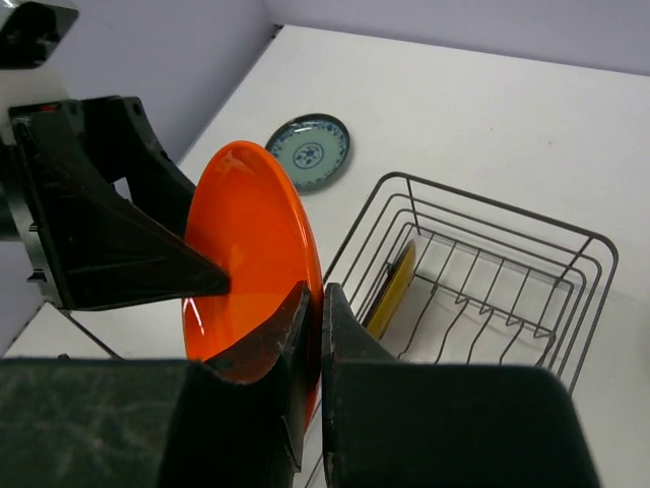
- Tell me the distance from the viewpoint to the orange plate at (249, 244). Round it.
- 8 in
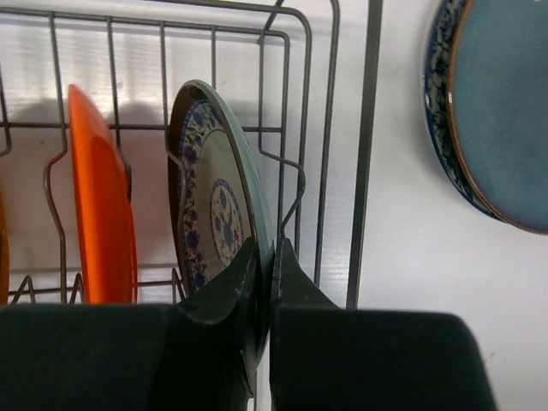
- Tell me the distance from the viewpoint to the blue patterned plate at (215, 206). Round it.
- 7 in
